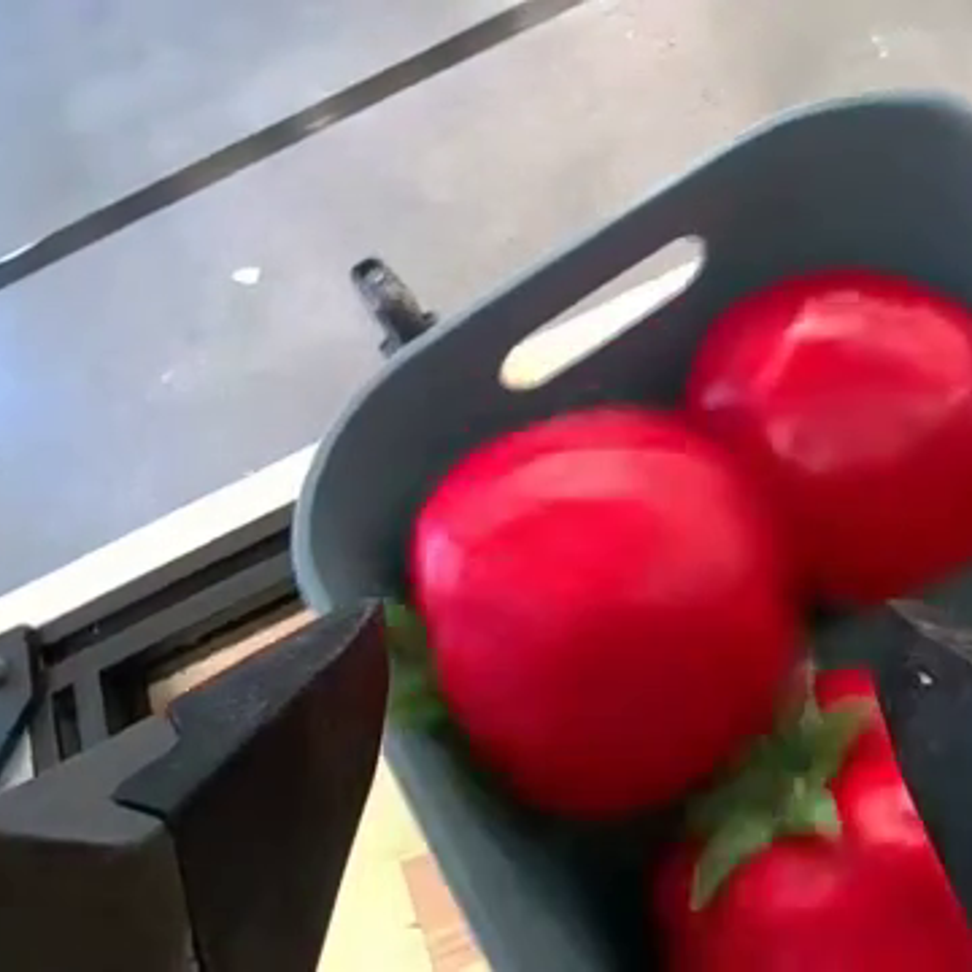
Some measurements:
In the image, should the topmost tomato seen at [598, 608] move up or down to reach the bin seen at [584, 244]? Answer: up
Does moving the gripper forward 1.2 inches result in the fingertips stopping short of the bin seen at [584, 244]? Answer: yes
